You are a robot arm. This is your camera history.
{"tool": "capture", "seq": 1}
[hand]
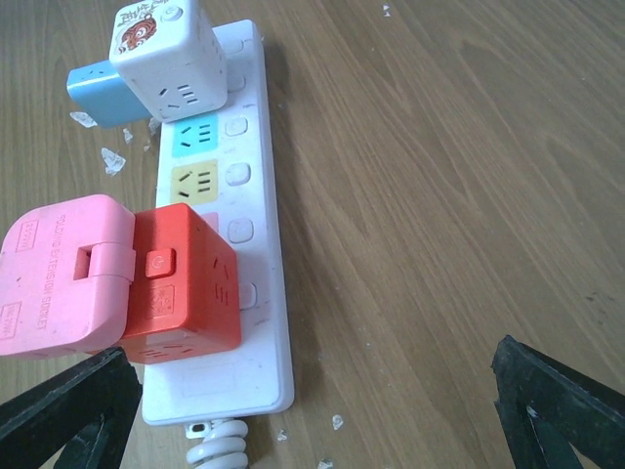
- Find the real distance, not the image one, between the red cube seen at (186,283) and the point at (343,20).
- 29.5 centimeters
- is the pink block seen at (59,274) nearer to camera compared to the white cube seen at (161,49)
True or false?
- true
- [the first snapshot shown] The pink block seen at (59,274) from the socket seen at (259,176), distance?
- 12.9 centimeters
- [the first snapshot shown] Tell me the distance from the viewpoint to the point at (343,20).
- 34.3 centimeters
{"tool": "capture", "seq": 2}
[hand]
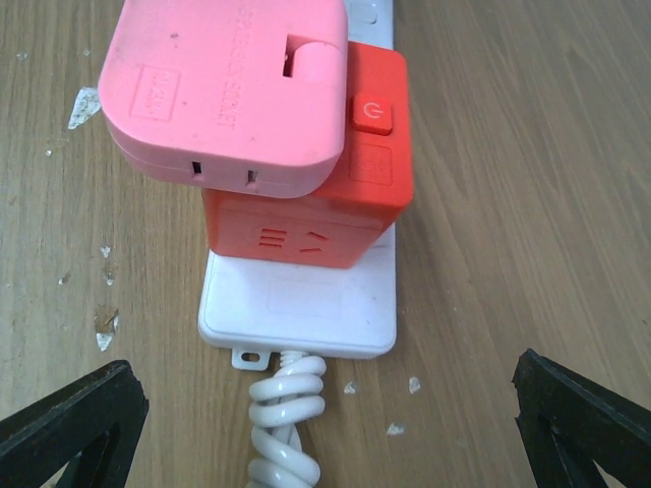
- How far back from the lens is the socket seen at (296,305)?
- 15.5 centimeters
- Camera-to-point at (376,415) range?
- 17.9 centimeters
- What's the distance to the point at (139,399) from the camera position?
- 9.3 centimeters
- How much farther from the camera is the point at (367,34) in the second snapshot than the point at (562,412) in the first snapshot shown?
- 14.8 centimeters
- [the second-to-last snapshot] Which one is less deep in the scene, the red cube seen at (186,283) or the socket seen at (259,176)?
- the red cube
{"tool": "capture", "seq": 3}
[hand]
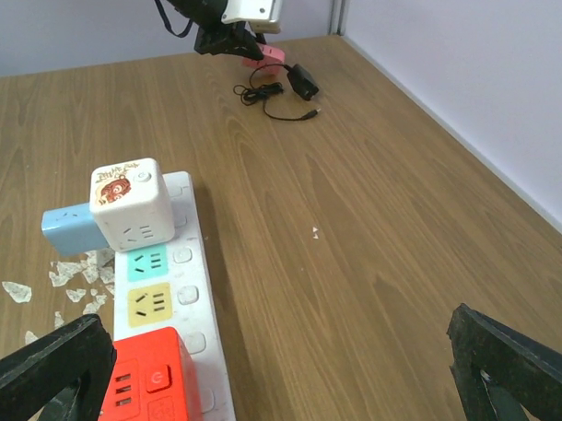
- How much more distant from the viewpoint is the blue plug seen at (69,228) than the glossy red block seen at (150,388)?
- 10.0 centimeters
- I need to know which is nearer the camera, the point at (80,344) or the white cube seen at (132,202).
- the point at (80,344)
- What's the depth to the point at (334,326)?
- 31.8 centimeters
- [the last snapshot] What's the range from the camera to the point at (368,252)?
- 37.2 centimeters
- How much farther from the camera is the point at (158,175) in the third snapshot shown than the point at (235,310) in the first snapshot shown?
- 10.8 centimeters
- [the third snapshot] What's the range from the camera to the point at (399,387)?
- 28.5 centimeters
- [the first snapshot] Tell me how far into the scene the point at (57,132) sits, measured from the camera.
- 34.5 centimeters
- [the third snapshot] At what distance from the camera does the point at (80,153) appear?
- 46.0 centimeters
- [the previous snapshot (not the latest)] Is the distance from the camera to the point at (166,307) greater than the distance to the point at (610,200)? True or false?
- false
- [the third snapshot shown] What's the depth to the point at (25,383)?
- 6.4 centimeters
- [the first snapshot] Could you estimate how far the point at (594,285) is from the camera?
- 21.6 centimeters
